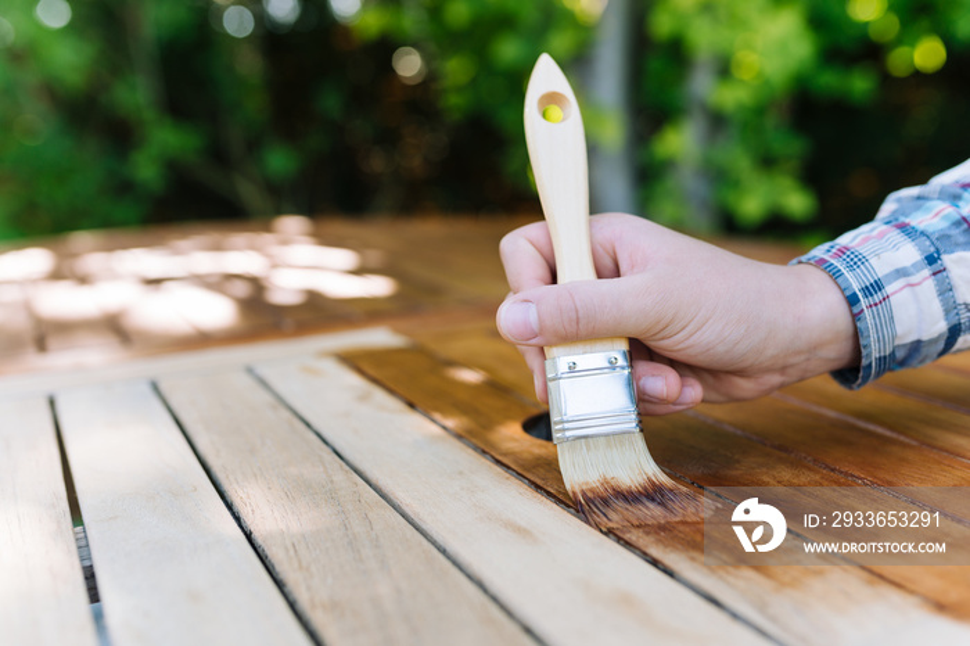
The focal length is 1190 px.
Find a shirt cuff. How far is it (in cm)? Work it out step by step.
Position in the image: (890, 295)
Endpoints: (870, 222), (909, 366)
Size in the image = sqrt((909 - 870)**2 + (366 - 222)**2) = 149 px
Actual size ~ 7.0 cm
Distance from the camera = focal length * actual size / size in the image = 1190 * 7.0 / 149 = 55.9 cm
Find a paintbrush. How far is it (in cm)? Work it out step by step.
Position in the image: (600, 362)
Endpoints: (542, 54), (625, 524)
Size in the image = sqrt((625 - 542)**2 + (524 - 54)**2) = 477 px
Actual size ~ 20.2 cm
Distance from the camera = focal length * actual size / size in the image = 1190 * 20.2 / 477 = 50.4 cm
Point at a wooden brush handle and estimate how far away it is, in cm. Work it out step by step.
Position in the image: (561, 185)
Endpoints: (542, 54), (586, 351)
Size in the image = sqrt((586 - 542)**2 + (351 - 54)**2) = 300 px
Actual size ~ 13.3 cm
Distance from the camera = focal length * actual size / size in the image = 1190 * 13.3 / 300 = 52.8 cm
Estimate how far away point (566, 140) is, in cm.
53.2
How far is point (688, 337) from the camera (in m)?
0.540
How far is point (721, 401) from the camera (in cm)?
59.3
